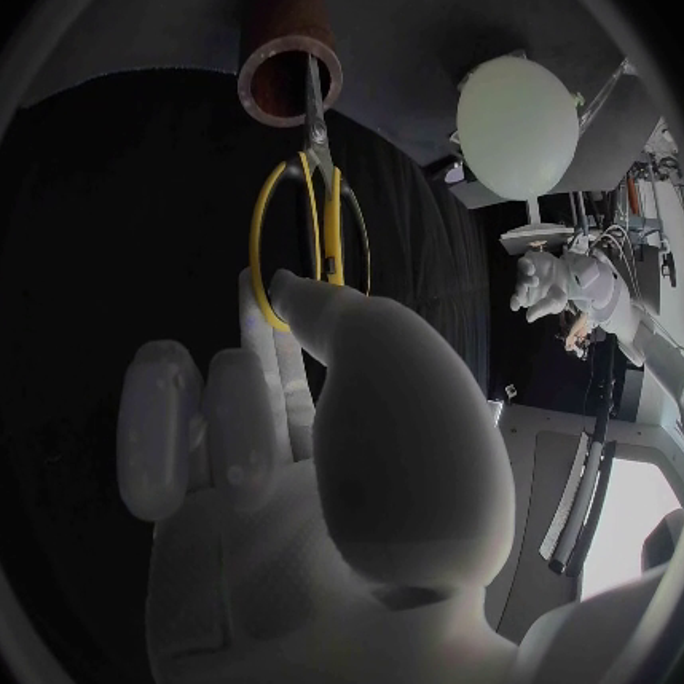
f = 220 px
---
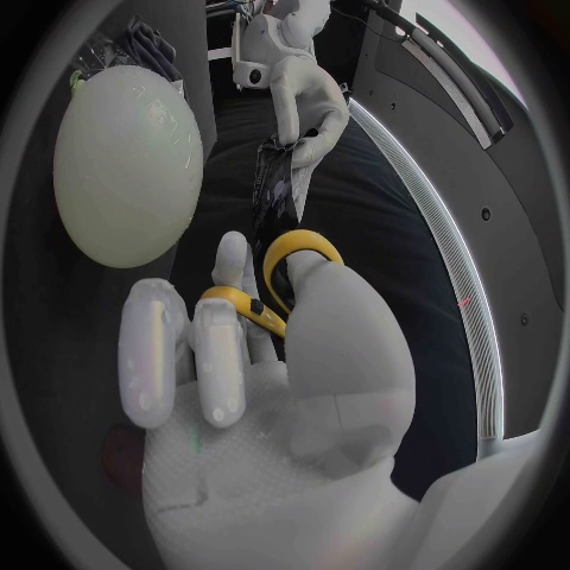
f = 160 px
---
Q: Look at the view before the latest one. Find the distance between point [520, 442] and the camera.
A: Roughly 176.9cm
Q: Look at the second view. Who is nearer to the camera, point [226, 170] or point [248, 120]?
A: Point [226, 170]
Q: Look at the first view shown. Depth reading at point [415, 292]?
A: Roughly 99.2cm
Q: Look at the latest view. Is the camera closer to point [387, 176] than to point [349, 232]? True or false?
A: False
